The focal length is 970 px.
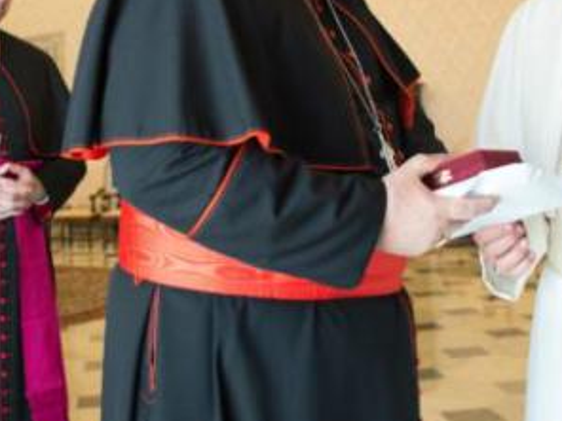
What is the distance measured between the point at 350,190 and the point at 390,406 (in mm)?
453

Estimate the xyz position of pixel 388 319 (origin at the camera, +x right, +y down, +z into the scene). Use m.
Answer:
(0.19, 0.20, 1.81)

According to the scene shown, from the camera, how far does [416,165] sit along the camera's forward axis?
158 cm

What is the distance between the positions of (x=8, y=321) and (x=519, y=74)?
1648mm

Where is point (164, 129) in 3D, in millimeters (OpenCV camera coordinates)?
(-186, -129, 1532)

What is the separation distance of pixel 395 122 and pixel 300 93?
402 millimetres

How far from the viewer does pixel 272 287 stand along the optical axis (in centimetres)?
168

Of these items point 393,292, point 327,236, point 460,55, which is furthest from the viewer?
point 460,55

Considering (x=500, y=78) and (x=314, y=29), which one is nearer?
(x=314, y=29)

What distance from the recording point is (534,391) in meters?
2.19

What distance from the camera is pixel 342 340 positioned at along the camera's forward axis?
67.6 inches

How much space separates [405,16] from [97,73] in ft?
30.9

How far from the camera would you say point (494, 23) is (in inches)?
400

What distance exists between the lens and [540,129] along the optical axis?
2.33 m

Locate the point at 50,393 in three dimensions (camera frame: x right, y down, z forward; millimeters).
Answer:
(-707, 560, 2961)

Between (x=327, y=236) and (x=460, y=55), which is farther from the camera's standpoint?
(x=460, y=55)

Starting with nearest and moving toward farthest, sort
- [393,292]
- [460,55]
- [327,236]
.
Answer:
[327,236] < [393,292] < [460,55]

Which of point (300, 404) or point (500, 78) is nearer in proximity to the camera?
point (300, 404)

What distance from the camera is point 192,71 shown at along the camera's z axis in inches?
61.7

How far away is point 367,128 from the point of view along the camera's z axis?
183 centimetres

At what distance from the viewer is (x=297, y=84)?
5.62 ft

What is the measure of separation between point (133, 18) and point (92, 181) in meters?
11.8

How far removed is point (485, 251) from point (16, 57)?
1.81 m
